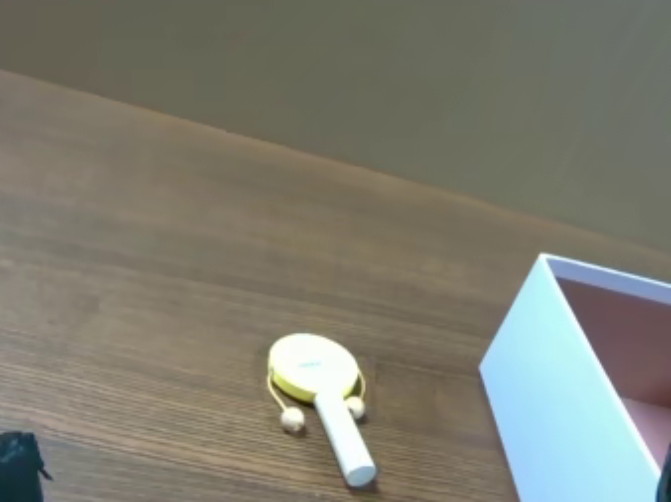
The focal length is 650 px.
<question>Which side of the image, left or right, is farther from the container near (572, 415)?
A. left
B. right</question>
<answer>A. left</answer>
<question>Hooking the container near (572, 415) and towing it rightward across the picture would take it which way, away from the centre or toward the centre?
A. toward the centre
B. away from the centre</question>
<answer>B. away from the centre</answer>
